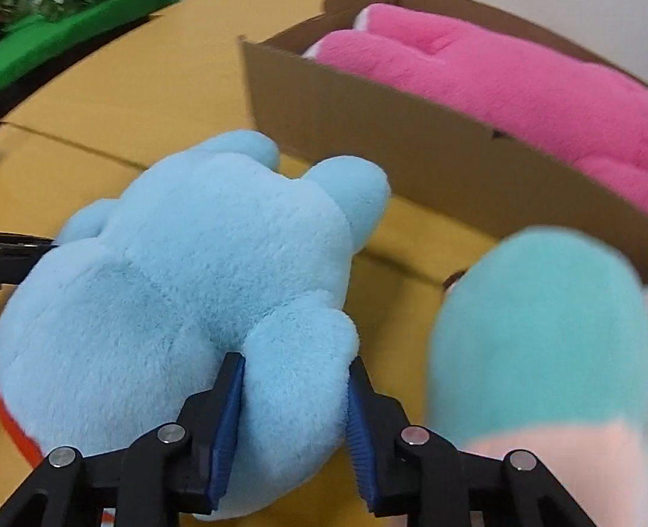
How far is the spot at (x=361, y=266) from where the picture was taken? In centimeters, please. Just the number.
22.2
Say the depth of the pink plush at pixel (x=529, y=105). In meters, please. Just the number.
0.194
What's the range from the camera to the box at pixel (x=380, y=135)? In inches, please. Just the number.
8.5
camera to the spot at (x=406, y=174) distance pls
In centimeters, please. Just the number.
23.1
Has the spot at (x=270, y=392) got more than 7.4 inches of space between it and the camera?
no
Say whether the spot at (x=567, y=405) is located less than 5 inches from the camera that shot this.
yes
